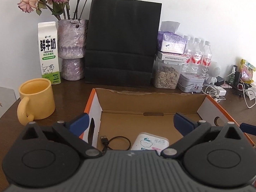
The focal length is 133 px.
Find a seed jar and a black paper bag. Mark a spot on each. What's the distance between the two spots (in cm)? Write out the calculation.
Seed jar: pixel (166, 74), depth ~ 50.4 cm
Black paper bag: pixel (122, 42), depth ~ 45.6 cm
Difference across the image ~ 20.1 cm
Depth difference = 50.4 - 45.6 = 4.8 cm
Total distance = sqrt(difference across the image**2 + depth difference**2) = sqrt(20.1**2 + 4.8**2) = 20.7 cm
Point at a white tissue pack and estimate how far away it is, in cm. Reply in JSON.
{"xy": [151, 142], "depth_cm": 21.4}
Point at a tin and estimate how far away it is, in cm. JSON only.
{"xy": [191, 81], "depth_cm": 50.7}
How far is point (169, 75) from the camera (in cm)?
50.7
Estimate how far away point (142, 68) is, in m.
0.492
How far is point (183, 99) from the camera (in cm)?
35.2
